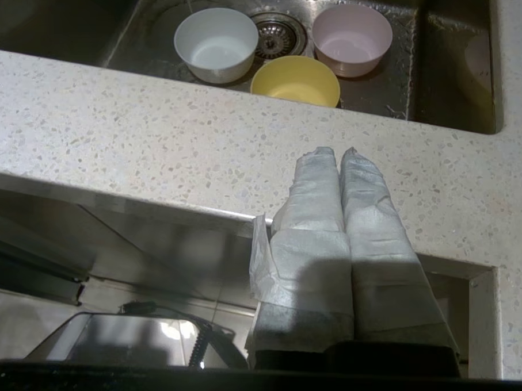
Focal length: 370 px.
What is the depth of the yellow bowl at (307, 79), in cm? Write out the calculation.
Real span ≈ 11.5 cm
Edges: (258, 71), (339, 85)
Apparent span = sqrt((339 - 258)^2 + (85 - 71)^2) = 82 px
Distance from the camera = focal length * real span / apparent span = 370 * 11.5 / 82 = 51.9 cm
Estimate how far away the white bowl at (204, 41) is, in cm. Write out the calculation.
Real span ≈ 11.8 cm
Edges: (175, 34), (253, 54)
Apparent span = sqrt((253 - 175)^2 + (54 - 34)^2) = 81 px
Distance from the camera = focal length * real span / apparent span = 370 * 11.8 / 81 = 53.9 cm
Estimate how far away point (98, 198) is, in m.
0.25
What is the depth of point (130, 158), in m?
0.25
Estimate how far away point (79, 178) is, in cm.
24.5
